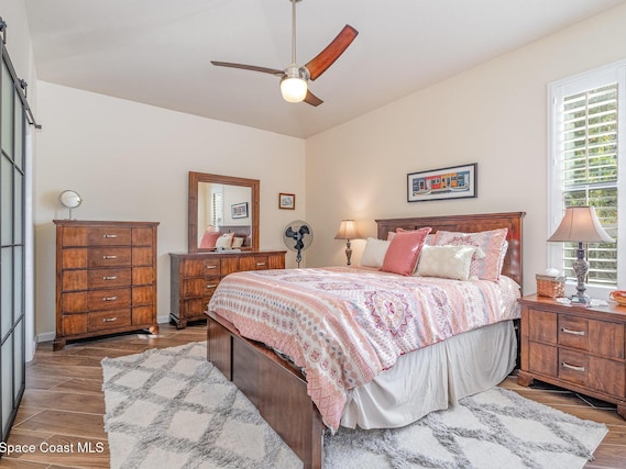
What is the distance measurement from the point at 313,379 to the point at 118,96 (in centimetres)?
410

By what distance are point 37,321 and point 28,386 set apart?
1351 mm

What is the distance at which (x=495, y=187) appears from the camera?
327 cm

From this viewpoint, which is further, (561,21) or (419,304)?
(561,21)

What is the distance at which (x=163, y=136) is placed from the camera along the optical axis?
14.3 ft

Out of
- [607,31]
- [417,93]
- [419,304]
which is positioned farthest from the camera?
[417,93]

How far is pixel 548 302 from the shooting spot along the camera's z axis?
8.08ft

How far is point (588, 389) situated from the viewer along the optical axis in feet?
7.38

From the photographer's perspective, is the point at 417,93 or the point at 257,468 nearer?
the point at 257,468

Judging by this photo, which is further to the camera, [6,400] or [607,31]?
[607,31]

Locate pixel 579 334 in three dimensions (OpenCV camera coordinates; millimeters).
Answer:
(1804, 678, 2303)

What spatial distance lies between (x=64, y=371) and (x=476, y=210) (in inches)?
159

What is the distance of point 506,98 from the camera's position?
125 inches

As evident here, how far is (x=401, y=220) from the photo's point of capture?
158 inches

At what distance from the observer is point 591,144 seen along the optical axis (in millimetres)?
2682

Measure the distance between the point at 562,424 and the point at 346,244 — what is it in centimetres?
325

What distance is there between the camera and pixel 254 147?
5180 millimetres

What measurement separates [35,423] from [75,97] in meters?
3.40

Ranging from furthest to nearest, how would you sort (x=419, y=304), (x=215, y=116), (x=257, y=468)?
(x=215, y=116), (x=419, y=304), (x=257, y=468)

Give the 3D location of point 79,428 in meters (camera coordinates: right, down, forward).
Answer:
(-1.38, 1.15, 1.94)

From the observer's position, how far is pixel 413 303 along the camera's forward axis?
209 centimetres

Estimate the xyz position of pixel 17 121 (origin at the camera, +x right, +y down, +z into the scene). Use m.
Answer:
(-1.93, -0.74, 2.13)

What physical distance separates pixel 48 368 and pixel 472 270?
3705 mm
